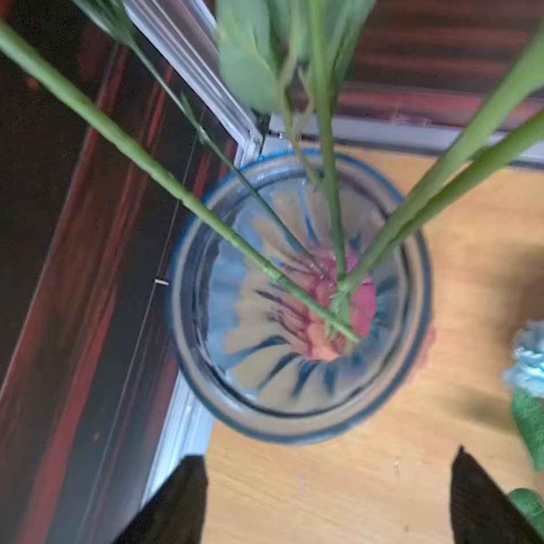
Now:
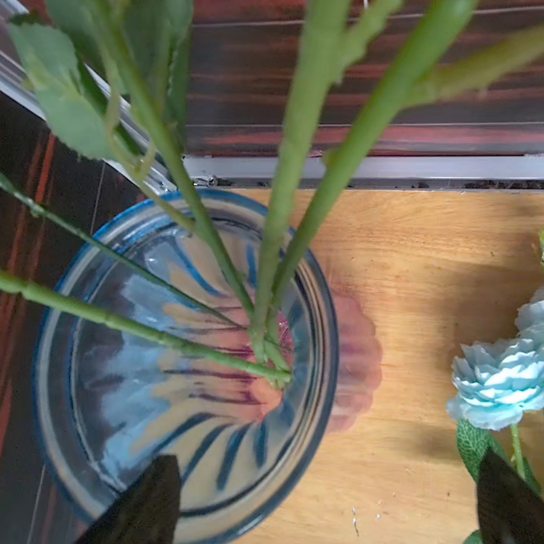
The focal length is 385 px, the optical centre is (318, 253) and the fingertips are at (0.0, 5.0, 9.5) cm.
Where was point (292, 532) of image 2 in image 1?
[338, 463]
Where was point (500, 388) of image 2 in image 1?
out of view
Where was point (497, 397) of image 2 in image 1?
out of view
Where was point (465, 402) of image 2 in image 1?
[524, 372]
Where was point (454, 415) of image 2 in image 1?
[510, 383]
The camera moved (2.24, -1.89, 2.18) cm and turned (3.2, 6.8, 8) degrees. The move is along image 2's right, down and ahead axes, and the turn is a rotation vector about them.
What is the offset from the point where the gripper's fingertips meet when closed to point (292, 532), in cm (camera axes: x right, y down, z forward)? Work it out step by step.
Same point in image 1: (338, 463)
Lens distortion: small
Corrected for the turn = (338, 463) rotated by (-3.2, -6.8, -8) degrees = (324, 489)
Disparity in y = 489 - 532 = -43 px
Pixels from centre = 489 - 253 = 236 px
Depth = (focal length * move down - pixels from centre * move ahead) / disparity = (385 * (-1.89) - 236 * 2.18) / (-43) = (-727.65 - 514.48) / (-43) = -1242.13 / (-43) = 28.9 cm
Right of the camera ~ -2.0 cm
Down from the camera ~ 19.6 cm
Offset = (right, down, depth) - fingertips = (-2.0, 19.6, 28.9) - (0.0, 5.0, 9.5) = (-2.0, 14.6, 19.4) cm
Between the fingers? no
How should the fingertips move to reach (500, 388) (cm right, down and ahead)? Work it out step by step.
Same point in image 1: out of view, so can't triangulate
Depth by eye ~ 23.7 cm
Right of the camera ~ 11.1 cm
Down from the camera ~ 7.7 cm
Offset = (right, down, depth) - fingertips = (11.1, 7.7, 23.7) - (0.0, 5.0, 9.5) = (11.1, 2.7, 14.2) cm
Between the fingers? no
